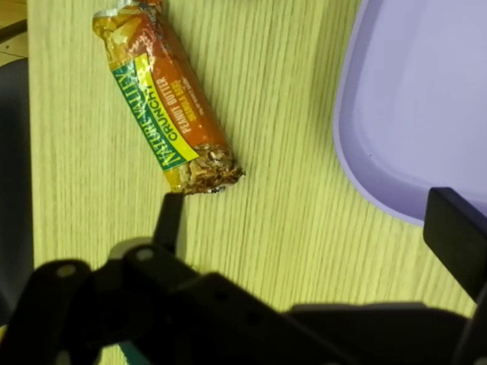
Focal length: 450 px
Along whichever side is longest, how long is the orange-and-green granola bar at 175,102 in centimetres? Answer: 12.1 centimetres
Would you mind estimating how wide the orange-and-green granola bar at 175,102 is in centimetres? Answer: 4.3 centimetres
how far is the purple plate at 451,64 from the orange-and-green granola bar at 175,102 in real life
(Unit: centimetres) Answer: 15.8 centimetres
